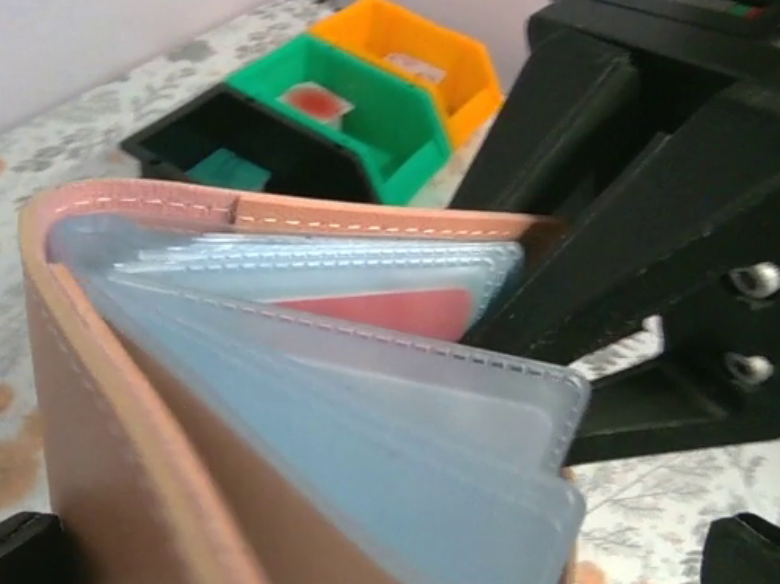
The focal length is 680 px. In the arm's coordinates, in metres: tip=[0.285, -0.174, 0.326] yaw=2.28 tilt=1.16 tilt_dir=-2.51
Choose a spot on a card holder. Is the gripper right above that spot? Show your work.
Card holder: at (165, 500)
Spot straight below the gripper: (387, 551)
Error right in the picture ≈ -0.027 m
Error up in the picture ≈ -0.007 m (measured parallel to the ground, though from here the point appears above the landing spot)
Picture right, in the arm's axes = (cos(yaw), sin(yaw)) = (cos(2.28), sin(2.28)) = (-0.651, 0.759)
Picture up, in the arm's axes = (-sin(yaw), cos(yaw)) = (-0.759, -0.651)
Move = error right × picture right + error up × picture up = -0.027 × (-0.651, 0.759) + (-0.007) × (-0.759, -0.651) = (0.023, -0.016) m
Target = tip + move = (0.285, -0.174) + (0.023, -0.016) = (0.308, -0.190) m
Distance to move = √(0.023² + (-0.016)²) = 0.028 m
Lined up (within 0.02 m)? 0.028 ≥ 0.02, so no
